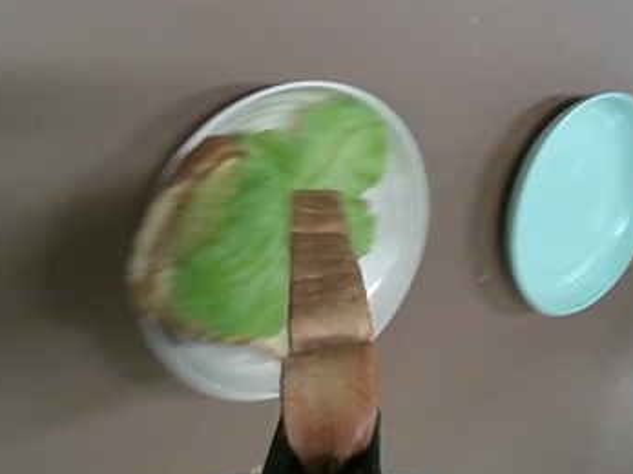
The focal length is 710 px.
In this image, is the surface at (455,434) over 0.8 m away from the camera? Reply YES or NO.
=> NO.
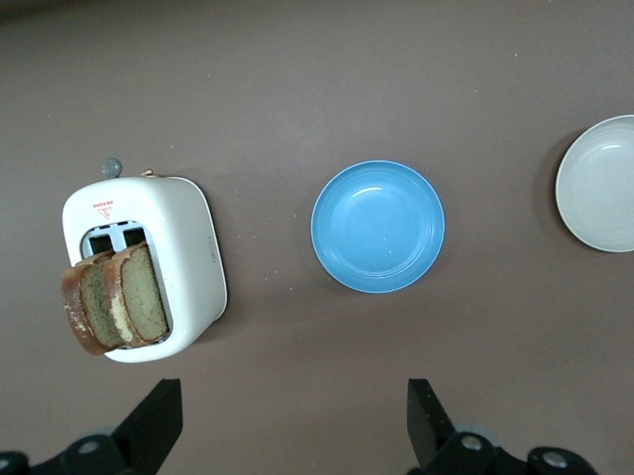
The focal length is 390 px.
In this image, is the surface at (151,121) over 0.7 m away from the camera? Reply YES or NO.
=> NO.
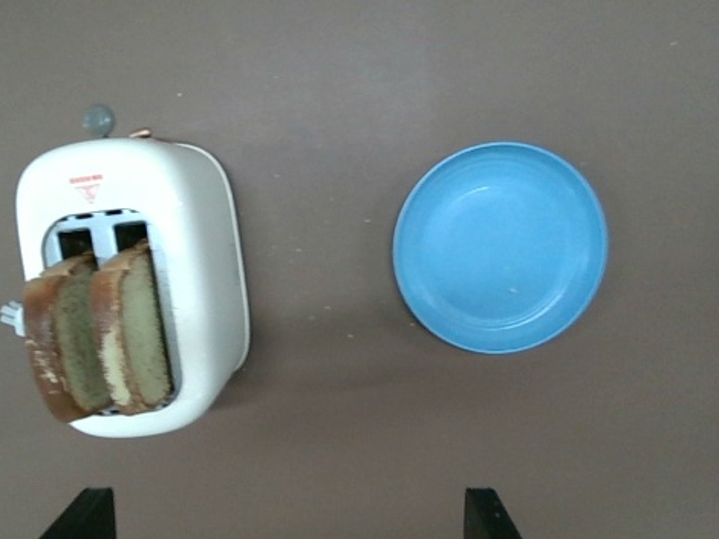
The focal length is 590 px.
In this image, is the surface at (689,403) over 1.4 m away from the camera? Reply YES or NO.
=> NO.
